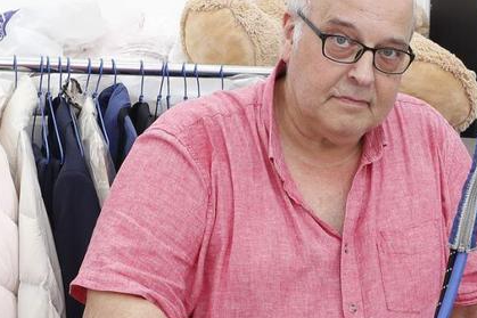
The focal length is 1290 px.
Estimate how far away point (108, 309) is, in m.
1.69
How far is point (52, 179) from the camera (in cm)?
232.3
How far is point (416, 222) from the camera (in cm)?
194.0
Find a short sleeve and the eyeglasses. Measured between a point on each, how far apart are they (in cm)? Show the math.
Short sleeve: pixel (150, 228), depth ≈ 172.3 cm
Eyeglasses: pixel (356, 50), depth ≈ 173.5 cm
Difference in the image plane ≈ 36.5 cm
Depth difference = 173.5 - 172.3 = 1.2 cm
Distance = sqrt(difference in the image plane^2 + depth difference^2) = sqrt(36.5^2 + 1.2^2) = 36.5 cm
